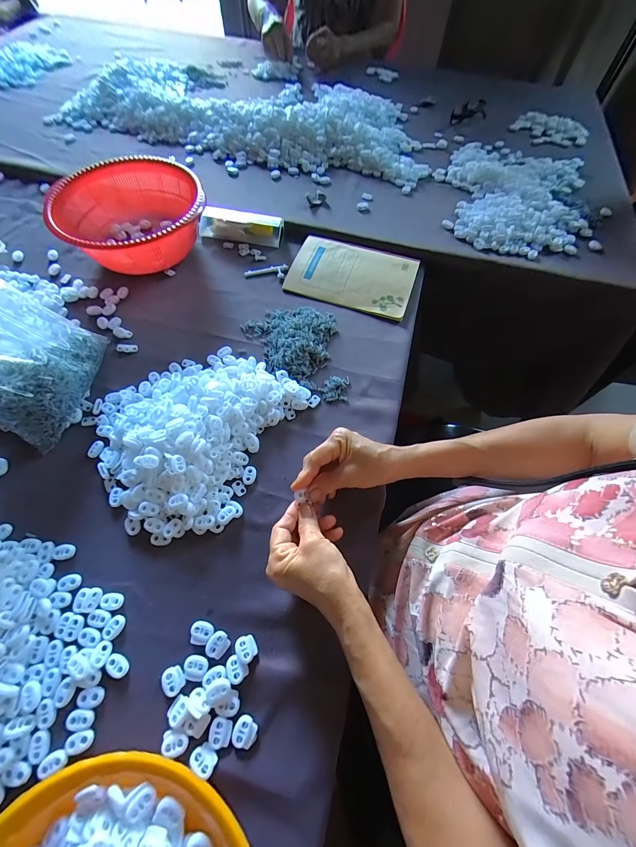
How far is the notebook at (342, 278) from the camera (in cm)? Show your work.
Edge pixels: (294, 261), (411, 292)
Physical size ~ 21.0 cm
Apparent size = sqrt((411 - 294)**2 + (292 - 261)**2) = 121 px
Focal length ~ 320 px
Distance = focal length * physical size / apparent size = 320 * 21.0 / 121 = 55.5 cm
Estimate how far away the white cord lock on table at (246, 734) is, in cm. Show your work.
Edge pixels: (244, 714), (244, 750)
Physical size ~ 3.2 cm
Apparent size = 750 - 714 = 36 px
Distance = focal length * physical size / apparent size = 320 * 3.2 / 36 = 28.4 cm
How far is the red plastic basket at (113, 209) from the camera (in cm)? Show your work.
Edge pixels: (42, 209), (203, 209)
Physical size ~ 27.5 cm
Apparent size = 203 - 42 = 161 px
Distance = focal length * physical size / apparent size = 320 * 27.5 / 161 = 54.7 cm
